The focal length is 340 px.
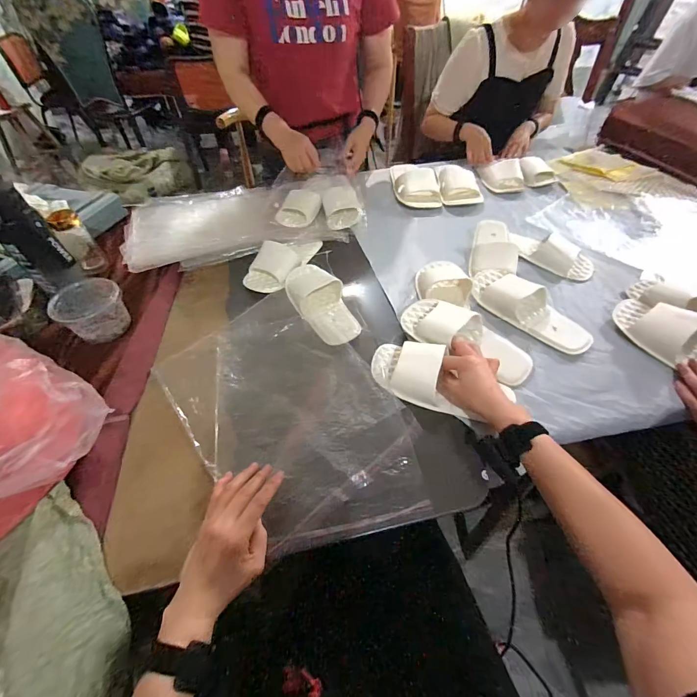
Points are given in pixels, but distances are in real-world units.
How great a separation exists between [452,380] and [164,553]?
45.0cm

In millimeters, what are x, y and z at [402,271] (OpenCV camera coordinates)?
(121, -174, 762)

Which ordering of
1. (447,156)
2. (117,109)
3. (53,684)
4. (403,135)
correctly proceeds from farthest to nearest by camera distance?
(117,109) > (403,135) > (447,156) > (53,684)

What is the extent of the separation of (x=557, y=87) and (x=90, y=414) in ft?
4.765

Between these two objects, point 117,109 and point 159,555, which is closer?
point 159,555

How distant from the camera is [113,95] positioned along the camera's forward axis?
6.576 feet

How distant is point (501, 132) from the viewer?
1095mm

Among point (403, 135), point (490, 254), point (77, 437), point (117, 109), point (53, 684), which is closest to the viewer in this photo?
point (53, 684)

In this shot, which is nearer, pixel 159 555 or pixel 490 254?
pixel 159 555

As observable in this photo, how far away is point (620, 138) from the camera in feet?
3.531

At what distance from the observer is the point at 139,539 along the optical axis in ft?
1.371

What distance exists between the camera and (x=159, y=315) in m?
0.663

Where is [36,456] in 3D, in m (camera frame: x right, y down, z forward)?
(-0.369, 0.128, 0.400)

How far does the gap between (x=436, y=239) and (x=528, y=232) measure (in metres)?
0.203

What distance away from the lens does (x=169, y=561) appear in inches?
16.54

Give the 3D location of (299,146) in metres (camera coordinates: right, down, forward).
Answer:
(-0.120, -0.496, 0.833)

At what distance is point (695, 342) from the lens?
559 mm

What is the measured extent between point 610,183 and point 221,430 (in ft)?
3.766

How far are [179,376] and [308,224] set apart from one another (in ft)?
1.628

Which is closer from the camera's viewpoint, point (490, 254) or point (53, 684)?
point (53, 684)

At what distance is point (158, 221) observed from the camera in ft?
2.708

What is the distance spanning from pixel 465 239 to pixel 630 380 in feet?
1.484

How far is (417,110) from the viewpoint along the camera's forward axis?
1.340 metres
